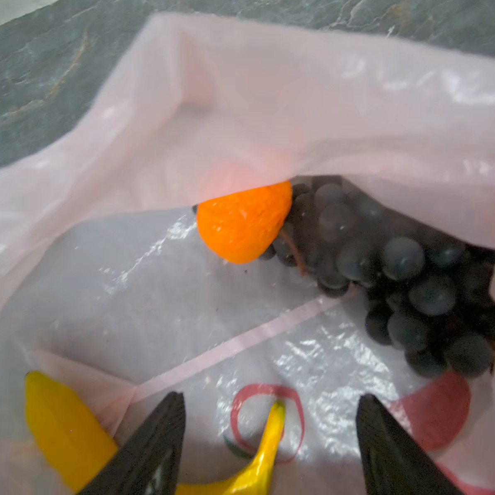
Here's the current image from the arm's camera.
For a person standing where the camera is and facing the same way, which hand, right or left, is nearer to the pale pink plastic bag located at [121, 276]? left
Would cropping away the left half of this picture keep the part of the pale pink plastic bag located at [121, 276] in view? no
